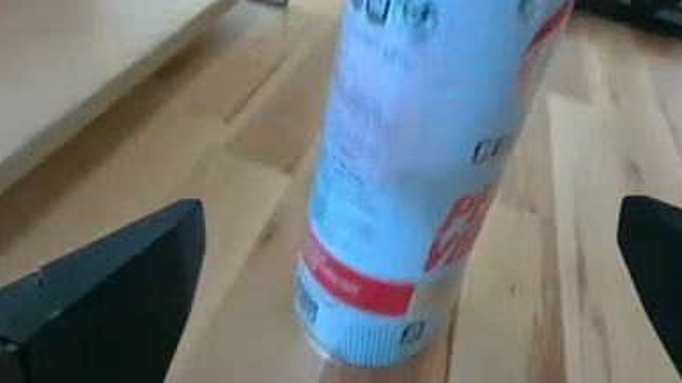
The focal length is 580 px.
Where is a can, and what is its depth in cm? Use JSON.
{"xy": [413, 105], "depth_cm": 14.2}
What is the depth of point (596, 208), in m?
0.309
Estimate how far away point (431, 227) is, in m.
0.164
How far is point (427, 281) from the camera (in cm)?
17.9
